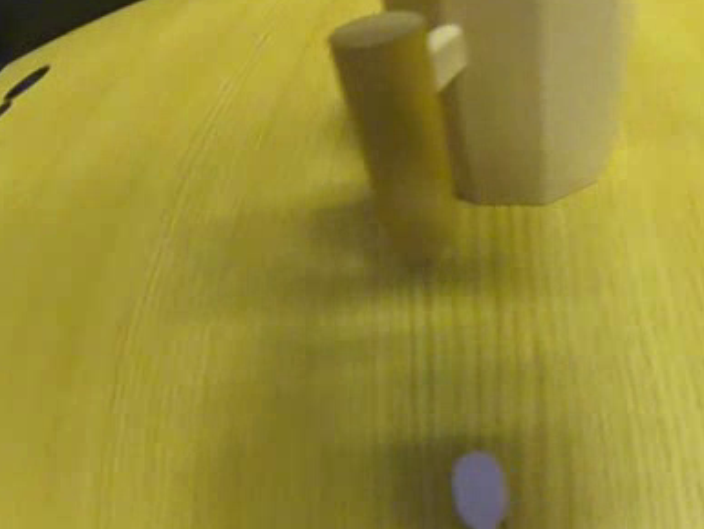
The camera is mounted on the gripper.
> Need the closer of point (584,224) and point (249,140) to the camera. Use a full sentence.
Of point (584,224) and point (249,140), the lower depth value goes to point (584,224).
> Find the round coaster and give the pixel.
This photo doesn't show any round coaster.
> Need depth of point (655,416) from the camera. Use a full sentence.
Point (655,416) has a depth from the camera of 5.6 inches.
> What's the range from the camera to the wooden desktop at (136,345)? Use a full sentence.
The wooden desktop at (136,345) has a depth from the camera of 8.6 inches.
